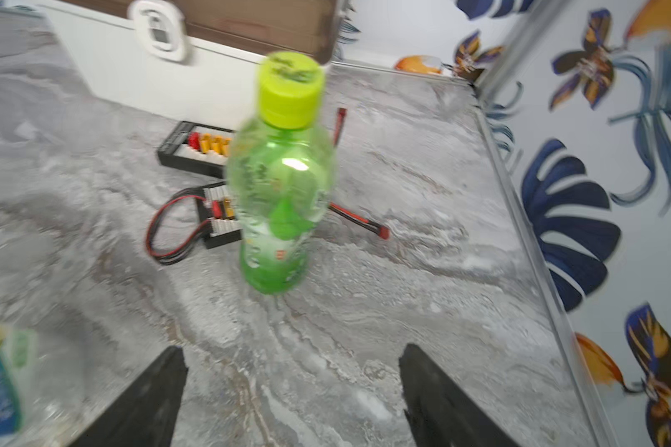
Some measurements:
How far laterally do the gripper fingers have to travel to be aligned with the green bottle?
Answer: Estimate: 0.8 cm left.
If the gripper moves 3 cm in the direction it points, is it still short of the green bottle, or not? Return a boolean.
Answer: true
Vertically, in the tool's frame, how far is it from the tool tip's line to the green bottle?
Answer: Offset is 4.0 cm up.
